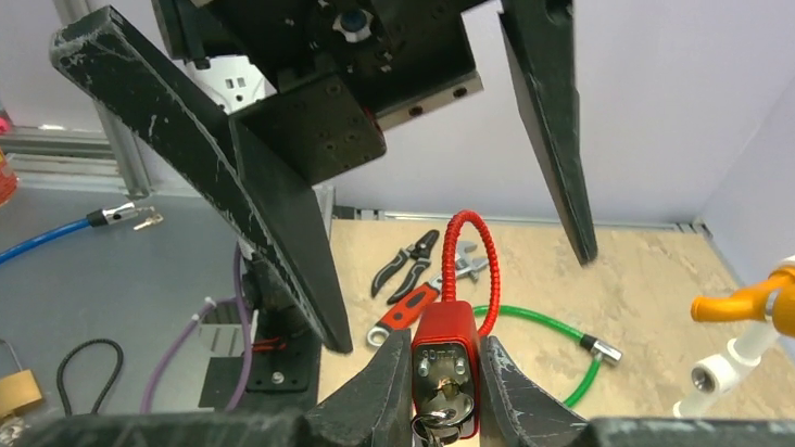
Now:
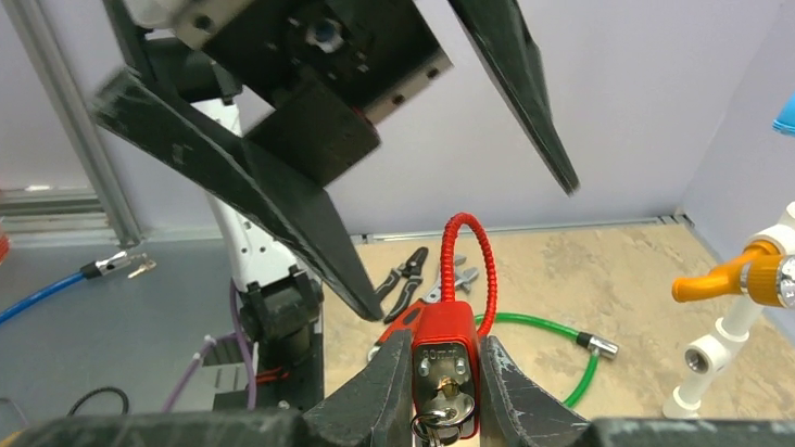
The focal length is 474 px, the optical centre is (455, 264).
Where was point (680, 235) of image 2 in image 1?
[697, 246]
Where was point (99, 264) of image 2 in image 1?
[106, 212]
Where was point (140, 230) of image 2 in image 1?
[150, 182]
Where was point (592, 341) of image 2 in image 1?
[596, 345]
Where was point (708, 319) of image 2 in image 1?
[717, 335]
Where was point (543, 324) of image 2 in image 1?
[548, 323]
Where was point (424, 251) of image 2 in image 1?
[435, 233]
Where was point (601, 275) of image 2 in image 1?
[612, 277]
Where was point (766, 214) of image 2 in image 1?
[790, 232]
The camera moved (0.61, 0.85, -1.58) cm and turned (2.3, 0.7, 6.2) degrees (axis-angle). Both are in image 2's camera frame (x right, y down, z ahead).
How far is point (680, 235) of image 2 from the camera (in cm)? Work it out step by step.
Match in image 1: (697, 246)
Lens distortion: small
Without the rotation = (697, 246) rotated by (-2.3, -0.7, -6.2) degrees = (687, 240)
Parallax in x = 687 − 680 = 7 px, too small to triangulate
Depth by eye ≈ 91.5 cm
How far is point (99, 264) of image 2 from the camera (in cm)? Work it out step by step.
Match in image 1: (106, 212)
Lens distortion: small
Without the rotation = (106, 212) rotated by (-2.3, -0.7, -6.2) degrees = (95, 269)
Parallax in y = 269 − 264 = 5 px, too small to triangulate
Depth by eye ≈ 67.7 cm
